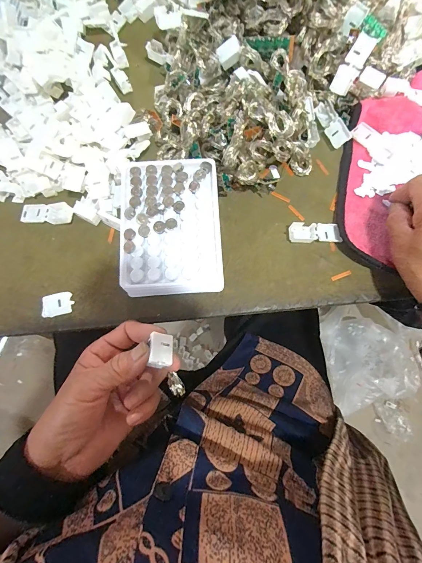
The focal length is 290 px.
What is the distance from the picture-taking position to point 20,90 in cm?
32.8

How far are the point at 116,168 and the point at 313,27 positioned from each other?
24.6 cm

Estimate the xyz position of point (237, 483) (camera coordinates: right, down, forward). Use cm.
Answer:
(2.2, 17.2, 24.5)

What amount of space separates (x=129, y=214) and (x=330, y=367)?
29.69 inches

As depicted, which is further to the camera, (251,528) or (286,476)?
(286,476)

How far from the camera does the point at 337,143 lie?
12.60 inches

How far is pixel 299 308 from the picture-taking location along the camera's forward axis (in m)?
0.287

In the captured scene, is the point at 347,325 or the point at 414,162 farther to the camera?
the point at 347,325

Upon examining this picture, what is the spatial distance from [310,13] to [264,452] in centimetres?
43.8

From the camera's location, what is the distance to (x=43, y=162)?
0.294 meters

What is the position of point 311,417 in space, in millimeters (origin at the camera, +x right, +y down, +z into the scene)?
(130, 176, 371)

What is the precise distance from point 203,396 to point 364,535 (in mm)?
193

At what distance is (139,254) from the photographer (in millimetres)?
270

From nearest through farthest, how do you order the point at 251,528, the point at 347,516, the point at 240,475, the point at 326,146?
the point at 251,528 → the point at 347,516 → the point at 240,475 → the point at 326,146

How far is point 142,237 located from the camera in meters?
0.274

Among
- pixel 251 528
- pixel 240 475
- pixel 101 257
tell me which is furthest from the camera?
pixel 101 257

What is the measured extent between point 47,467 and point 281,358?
31.0 centimetres

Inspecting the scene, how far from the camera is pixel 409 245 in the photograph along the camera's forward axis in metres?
0.252

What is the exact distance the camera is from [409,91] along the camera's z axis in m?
0.324

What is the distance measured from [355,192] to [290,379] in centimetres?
25.6

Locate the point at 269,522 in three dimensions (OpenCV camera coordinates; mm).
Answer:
(39, 163, 194)

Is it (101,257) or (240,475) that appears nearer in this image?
(240,475)

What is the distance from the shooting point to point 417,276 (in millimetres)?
247
